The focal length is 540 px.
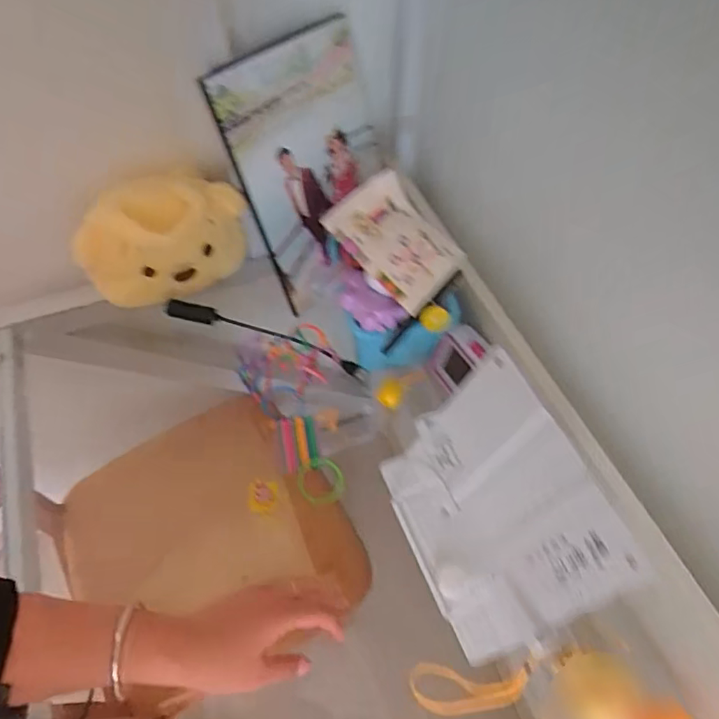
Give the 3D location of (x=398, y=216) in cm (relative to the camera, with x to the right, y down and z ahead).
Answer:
(4.2, -15.7, 59.5)

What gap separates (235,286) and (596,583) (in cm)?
58.0

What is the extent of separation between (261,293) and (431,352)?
0.291 meters

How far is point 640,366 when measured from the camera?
946 mm

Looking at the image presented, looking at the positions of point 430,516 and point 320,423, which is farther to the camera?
point 320,423

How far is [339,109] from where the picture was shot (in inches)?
24.00

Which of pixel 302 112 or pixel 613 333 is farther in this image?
pixel 613 333

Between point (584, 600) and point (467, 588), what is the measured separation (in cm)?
11.4

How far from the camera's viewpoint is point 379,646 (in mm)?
1164

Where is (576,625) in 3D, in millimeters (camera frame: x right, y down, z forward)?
(201, 246, 504)

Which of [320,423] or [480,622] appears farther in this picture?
[320,423]

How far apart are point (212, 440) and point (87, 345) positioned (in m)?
0.253

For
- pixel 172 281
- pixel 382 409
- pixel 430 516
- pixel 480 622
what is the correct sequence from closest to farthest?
pixel 480 622
pixel 430 516
pixel 172 281
pixel 382 409

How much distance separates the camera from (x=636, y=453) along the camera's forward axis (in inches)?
39.19

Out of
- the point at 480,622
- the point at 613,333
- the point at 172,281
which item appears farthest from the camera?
the point at 613,333

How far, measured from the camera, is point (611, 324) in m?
0.920

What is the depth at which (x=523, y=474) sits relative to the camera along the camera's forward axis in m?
0.465

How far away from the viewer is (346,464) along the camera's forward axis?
4.377 ft

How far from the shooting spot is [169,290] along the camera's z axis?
0.683 m

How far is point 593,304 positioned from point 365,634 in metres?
0.829

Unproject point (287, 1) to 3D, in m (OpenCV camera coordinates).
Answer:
(-0.078, -0.385, 0.585)

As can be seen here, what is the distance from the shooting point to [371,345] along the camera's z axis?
603mm

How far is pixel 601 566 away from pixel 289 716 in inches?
38.41
